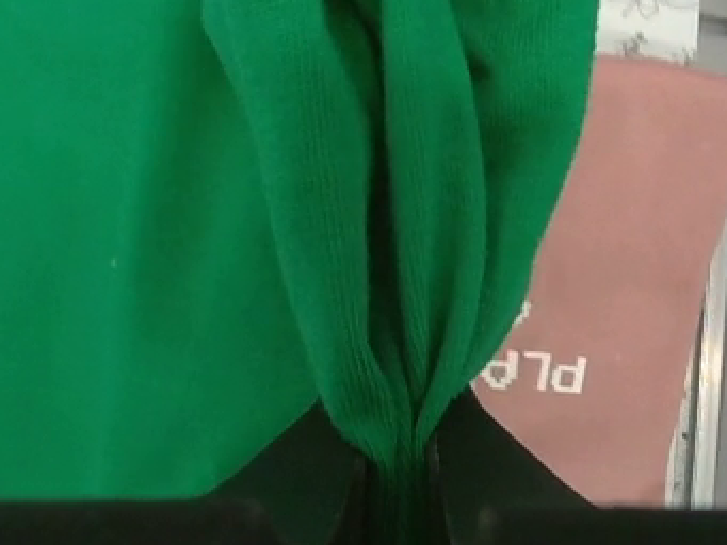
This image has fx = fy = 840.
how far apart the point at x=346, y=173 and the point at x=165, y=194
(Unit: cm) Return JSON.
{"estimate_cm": 13.6}
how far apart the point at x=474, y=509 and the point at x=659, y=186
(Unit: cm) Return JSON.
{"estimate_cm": 22.6}
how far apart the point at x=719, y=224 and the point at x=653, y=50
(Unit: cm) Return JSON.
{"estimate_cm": 9.1}
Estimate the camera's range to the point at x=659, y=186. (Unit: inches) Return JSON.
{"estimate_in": 10.9}
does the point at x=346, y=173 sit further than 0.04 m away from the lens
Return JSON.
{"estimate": true}
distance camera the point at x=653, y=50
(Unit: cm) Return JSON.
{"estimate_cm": 33.4}
